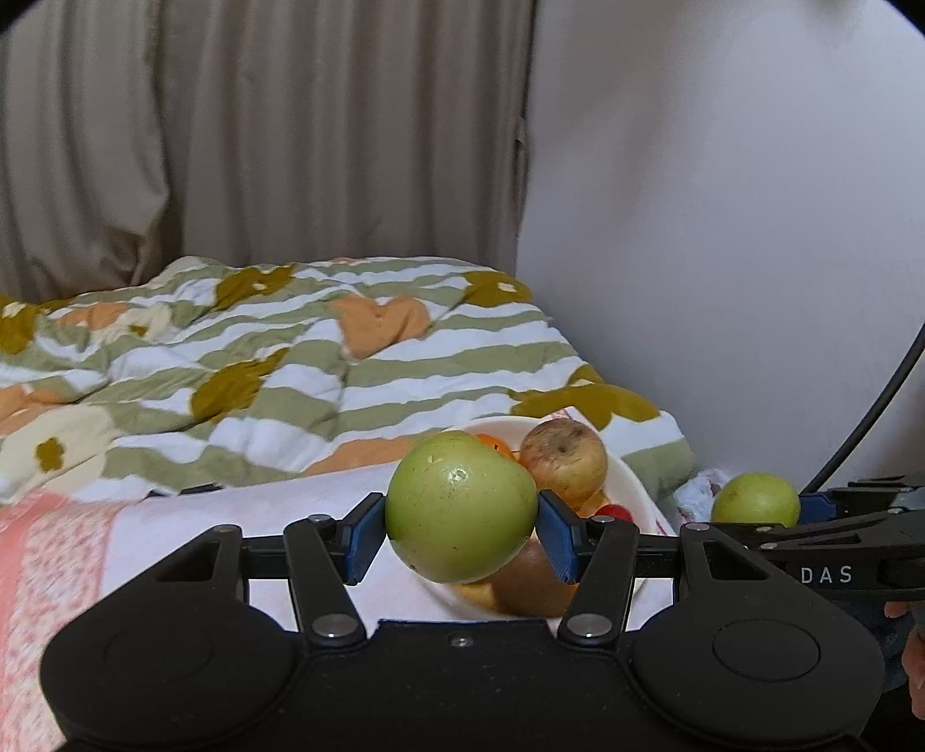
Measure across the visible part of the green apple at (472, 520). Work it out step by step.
Real size ≈ 4.7 cm
Edges: (394, 474), (520, 549)
Size in the image = √((520 − 394)² + (549 − 474)²) = 147 px
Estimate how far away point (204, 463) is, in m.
0.508
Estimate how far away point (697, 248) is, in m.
0.698
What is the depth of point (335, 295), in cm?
94.1
